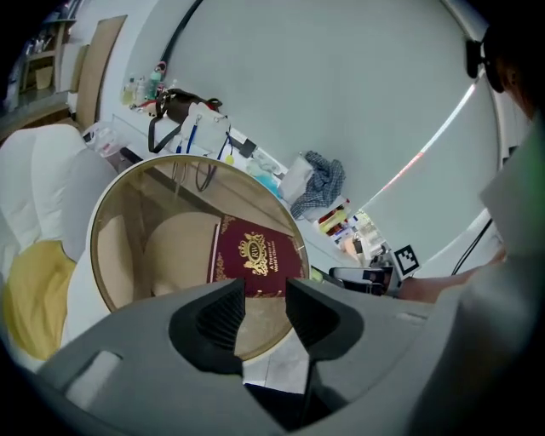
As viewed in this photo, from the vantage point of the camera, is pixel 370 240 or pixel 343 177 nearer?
pixel 343 177

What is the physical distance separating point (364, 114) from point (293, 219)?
68.8 cm

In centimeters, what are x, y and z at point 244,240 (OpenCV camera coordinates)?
(-5.9, 5.3, 26.8)

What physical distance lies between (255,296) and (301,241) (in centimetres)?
32.0

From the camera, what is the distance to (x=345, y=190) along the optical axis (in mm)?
745

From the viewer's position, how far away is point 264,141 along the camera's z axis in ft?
2.286

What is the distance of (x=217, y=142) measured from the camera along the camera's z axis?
54.2 cm

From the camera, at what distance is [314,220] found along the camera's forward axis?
2.584 ft

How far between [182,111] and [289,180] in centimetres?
76.3

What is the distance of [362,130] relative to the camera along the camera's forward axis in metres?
0.542

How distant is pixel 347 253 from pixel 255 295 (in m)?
0.858

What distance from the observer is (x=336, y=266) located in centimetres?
97.9

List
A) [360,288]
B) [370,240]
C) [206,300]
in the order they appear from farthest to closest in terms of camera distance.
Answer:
[370,240] → [360,288] → [206,300]

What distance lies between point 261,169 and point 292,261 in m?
0.526

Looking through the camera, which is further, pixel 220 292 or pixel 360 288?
pixel 360 288

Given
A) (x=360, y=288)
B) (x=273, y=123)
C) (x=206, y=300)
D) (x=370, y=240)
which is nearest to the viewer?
(x=206, y=300)

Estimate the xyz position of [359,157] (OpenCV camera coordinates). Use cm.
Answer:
(50.4, -34.0, 62.3)

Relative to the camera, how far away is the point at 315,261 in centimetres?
98.5

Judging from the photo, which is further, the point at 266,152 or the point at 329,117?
the point at 266,152

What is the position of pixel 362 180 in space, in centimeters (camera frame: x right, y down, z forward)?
(55.7, -22.2, 69.0)

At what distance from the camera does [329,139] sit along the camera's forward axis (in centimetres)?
61.1

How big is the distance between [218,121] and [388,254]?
2.511 feet

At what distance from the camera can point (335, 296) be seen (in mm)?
67
